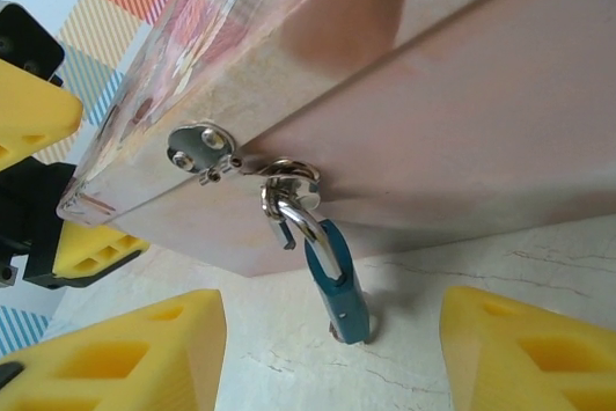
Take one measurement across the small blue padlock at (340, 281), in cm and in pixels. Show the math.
Physical size ≈ 1.1 cm
Edges: (319, 289), (357, 276)
Apparent size = √((357 - 319)² + (289 - 276)²) = 40 px
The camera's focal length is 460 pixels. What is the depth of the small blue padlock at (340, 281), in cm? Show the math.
Depth = focal length × physical size / apparent size = 460 × 1.1 / 40 = 12.7 cm
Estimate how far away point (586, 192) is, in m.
0.095
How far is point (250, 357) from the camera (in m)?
0.185
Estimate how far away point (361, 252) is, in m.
0.151
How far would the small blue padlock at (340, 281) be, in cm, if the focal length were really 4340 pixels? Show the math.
Depth = focal length × physical size / apparent size = 4340 × 1.1 / 40 = 119.3 cm
